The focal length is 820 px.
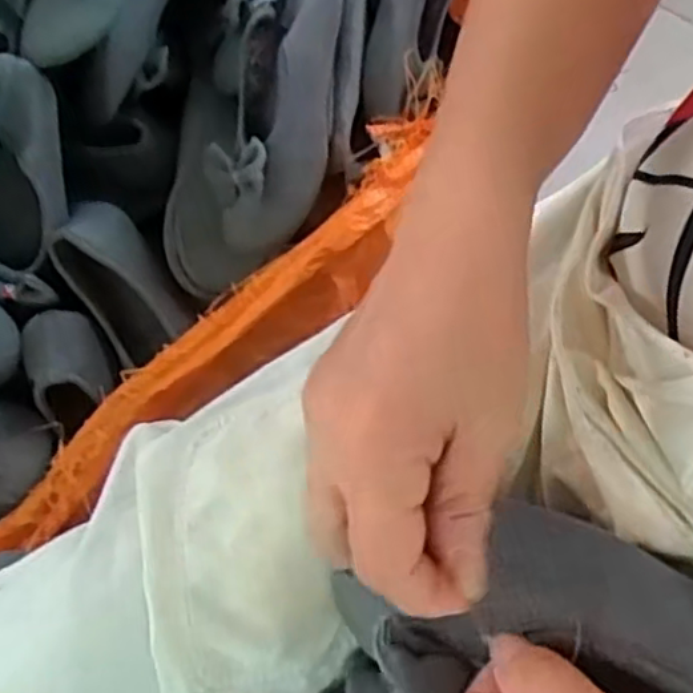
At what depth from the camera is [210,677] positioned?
364mm

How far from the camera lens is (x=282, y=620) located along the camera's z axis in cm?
36.4

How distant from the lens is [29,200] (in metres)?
0.665

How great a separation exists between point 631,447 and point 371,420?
125 millimetres

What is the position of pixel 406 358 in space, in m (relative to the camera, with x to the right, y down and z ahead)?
(0.019, 0.003, 0.263)

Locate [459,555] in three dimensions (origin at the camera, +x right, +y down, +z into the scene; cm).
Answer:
(3.8, 7.0, 28.6)

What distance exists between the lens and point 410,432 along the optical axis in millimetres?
259

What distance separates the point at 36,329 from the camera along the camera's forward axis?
0.701 metres

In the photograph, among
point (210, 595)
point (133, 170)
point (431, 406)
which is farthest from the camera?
point (133, 170)

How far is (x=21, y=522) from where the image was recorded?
62.0 cm

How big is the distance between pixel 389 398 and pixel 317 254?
12.89 inches

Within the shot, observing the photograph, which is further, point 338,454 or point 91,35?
point 91,35

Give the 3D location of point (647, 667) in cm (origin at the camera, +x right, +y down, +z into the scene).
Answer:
(10.6, 11.2, 30.0)

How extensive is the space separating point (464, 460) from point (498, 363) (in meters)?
0.034

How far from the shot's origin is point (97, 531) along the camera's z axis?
404 millimetres

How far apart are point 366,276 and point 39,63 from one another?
31.1 cm

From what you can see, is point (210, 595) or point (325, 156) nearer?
point (210, 595)

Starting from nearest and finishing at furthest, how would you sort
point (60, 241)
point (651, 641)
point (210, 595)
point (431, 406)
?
point (431, 406)
point (651, 641)
point (210, 595)
point (60, 241)

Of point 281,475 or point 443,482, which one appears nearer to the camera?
point 443,482

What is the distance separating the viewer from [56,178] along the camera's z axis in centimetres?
67.1

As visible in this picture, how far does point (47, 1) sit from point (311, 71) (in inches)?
8.47

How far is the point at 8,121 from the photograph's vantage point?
2.108 feet

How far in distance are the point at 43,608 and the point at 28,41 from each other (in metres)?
0.449
